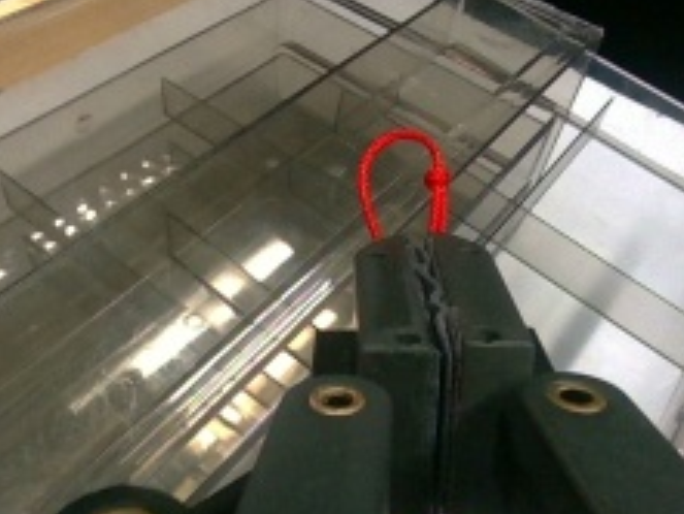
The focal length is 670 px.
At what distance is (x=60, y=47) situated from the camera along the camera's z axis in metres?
0.21

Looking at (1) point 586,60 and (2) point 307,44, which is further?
(2) point 307,44

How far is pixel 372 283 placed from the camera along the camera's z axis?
9.4 cm

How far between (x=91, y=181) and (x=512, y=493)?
0.20m

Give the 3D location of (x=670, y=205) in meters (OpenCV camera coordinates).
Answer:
(0.162, -0.025, 0.329)

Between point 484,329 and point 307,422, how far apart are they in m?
0.03

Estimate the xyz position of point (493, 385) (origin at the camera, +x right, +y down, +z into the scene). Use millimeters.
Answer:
(18, 15, 80)

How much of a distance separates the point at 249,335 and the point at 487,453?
0.07 m

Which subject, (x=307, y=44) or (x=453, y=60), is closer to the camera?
(x=453, y=60)

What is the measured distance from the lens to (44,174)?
0.760 ft

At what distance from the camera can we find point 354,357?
0.286 ft

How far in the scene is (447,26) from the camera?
0.815 feet

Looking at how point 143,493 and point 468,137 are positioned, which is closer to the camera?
point 143,493

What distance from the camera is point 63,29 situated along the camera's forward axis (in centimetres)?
20.7

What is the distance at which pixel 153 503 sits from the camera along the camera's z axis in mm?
62

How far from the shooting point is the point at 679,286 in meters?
0.30

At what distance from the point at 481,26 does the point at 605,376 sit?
14.2 centimetres

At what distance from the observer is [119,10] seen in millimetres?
220

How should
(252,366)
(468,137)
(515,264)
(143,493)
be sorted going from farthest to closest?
1. (515,264)
2. (468,137)
3. (252,366)
4. (143,493)

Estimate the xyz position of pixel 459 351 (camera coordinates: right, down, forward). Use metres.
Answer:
(0.014, 0.011, 0.080)

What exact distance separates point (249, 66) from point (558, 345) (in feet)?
0.57

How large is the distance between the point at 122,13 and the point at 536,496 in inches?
8.11

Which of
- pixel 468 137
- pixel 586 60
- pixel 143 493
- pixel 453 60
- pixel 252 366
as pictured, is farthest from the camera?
pixel 453 60
